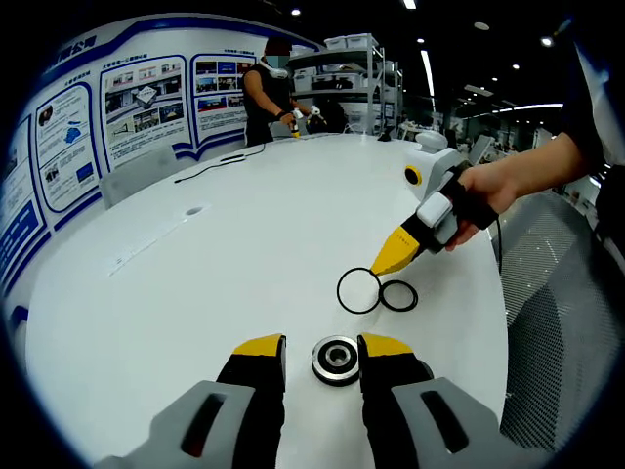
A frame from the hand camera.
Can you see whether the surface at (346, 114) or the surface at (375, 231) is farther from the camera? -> The surface at (346, 114).
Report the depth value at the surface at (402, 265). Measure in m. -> Looks like 0.177 m.
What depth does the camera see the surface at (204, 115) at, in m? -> It's about 1.696 m away.
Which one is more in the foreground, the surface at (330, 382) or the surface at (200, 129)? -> Going with the surface at (330, 382).
